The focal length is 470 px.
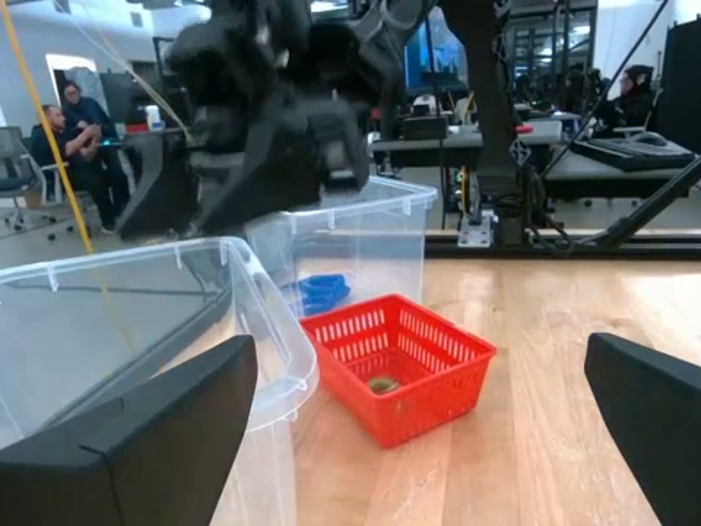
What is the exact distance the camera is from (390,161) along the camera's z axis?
44.05 inches

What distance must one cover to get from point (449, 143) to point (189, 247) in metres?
0.755

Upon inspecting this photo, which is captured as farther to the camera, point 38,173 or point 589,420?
point 38,173

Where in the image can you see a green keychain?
(383, 383)

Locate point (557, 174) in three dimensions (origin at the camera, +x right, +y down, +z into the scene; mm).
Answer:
(421, -180, 943)

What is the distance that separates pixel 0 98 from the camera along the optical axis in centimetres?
407.9

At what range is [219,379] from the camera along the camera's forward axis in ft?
0.291

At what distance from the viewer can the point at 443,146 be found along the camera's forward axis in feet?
3.341

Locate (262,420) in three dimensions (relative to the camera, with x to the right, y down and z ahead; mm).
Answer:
(-32, 57, 172)

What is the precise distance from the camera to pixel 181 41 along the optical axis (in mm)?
290

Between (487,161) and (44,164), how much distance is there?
4176mm

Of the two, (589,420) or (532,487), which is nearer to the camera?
(532,487)

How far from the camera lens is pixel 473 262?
70.6cm

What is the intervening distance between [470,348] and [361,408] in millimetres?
96

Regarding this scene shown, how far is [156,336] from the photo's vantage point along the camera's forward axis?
0.387 m

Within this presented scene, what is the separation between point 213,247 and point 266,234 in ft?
0.347

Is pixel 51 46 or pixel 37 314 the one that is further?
pixel 51 46

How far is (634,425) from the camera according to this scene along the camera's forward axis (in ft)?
0.283
